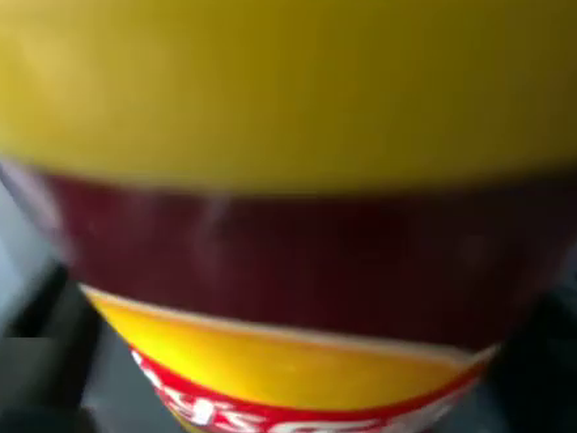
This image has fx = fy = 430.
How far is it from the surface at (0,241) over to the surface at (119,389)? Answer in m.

0.164 metres.

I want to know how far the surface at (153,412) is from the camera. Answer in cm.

21.7 centimetres.

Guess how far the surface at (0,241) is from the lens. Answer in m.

0.301 metres.

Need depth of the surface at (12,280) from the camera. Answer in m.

0.276 metres.

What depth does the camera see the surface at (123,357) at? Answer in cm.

23.6 centimetres.

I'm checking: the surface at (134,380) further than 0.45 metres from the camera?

No.

